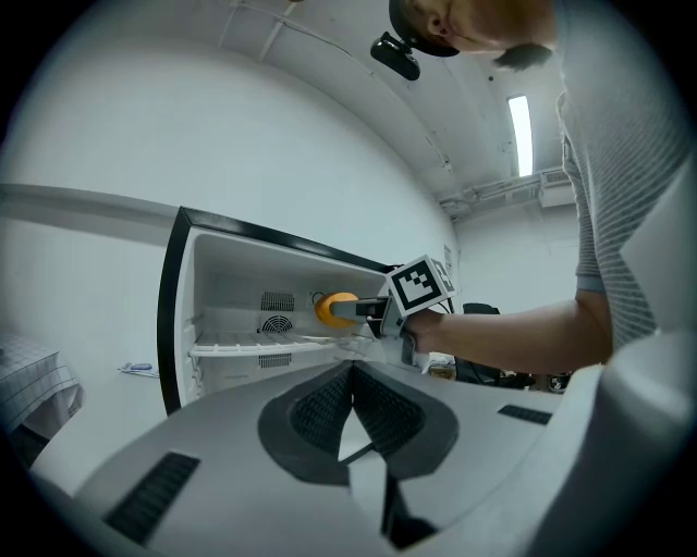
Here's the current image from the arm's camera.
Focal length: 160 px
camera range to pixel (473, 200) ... 216.5 cm.
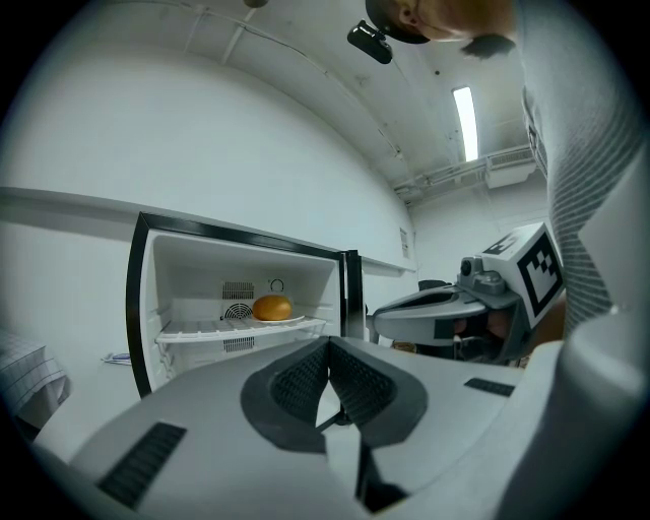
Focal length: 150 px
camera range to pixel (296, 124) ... 110.2 cm.
